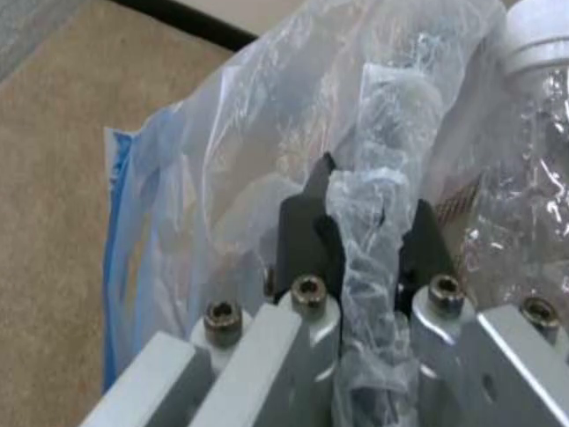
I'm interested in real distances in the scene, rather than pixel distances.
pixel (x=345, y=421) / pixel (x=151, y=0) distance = 1.062 metres.
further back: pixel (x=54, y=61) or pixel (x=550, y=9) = Pixel (x=54, y=61).
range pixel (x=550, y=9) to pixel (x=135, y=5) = 1.031 metres.
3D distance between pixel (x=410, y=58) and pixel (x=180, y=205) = 0.085 metres.
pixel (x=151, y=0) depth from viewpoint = 1.018 metres.
